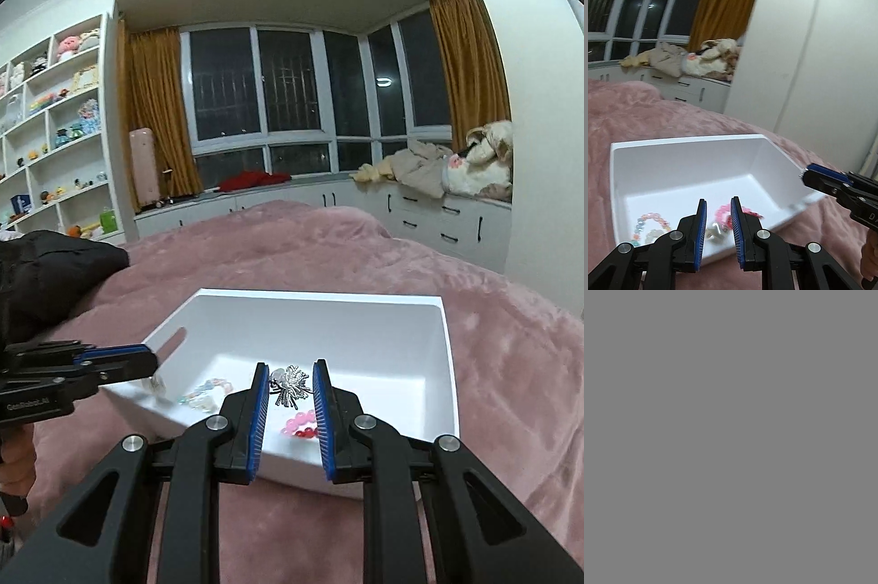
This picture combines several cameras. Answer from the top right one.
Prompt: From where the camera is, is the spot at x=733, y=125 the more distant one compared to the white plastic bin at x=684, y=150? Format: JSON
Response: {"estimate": true}

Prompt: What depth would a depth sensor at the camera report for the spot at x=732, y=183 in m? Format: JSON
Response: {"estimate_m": 0.350}

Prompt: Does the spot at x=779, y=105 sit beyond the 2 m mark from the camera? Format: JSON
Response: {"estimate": false}

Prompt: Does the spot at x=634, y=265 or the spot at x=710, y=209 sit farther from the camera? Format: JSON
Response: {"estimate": "spot at x=710, y=209"}

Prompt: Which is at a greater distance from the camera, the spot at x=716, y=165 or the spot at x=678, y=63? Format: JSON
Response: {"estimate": "spot at x=678, y=63"}

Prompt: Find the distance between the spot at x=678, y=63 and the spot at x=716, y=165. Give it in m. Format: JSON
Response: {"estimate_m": 1.505}

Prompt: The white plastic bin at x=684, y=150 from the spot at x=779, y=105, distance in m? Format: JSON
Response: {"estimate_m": 0.959}

